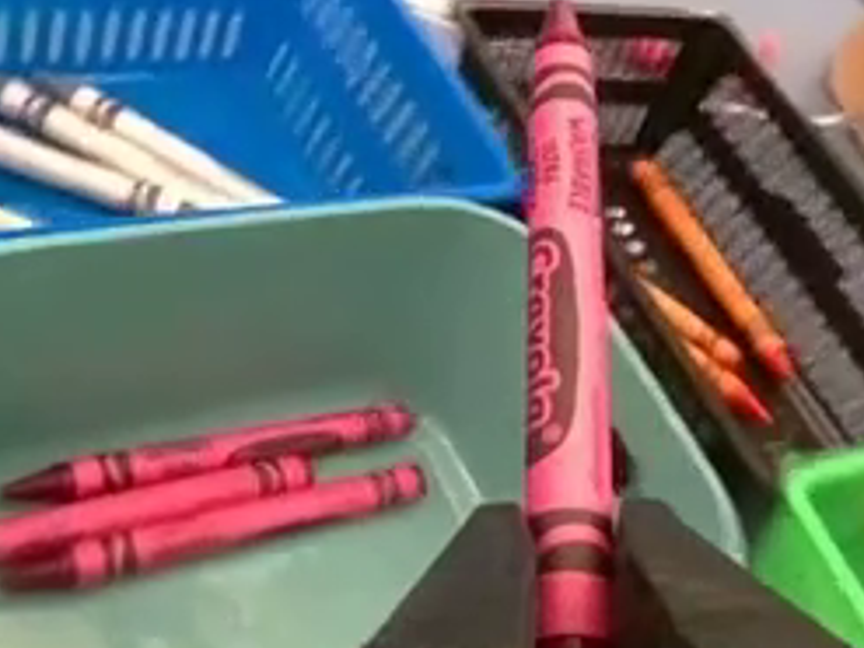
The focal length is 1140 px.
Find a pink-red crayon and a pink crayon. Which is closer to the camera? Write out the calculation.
Pink-red crayon: pixel (124, 551), depth: about 21.8 cm
Pink crayon: pixel (568, 320), depth: about 11.7 cm
Depths: 11.7 < 21.8
Closer to the camera: pink crayon
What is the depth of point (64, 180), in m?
0.267
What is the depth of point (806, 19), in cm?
52.2
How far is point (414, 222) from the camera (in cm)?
23.8
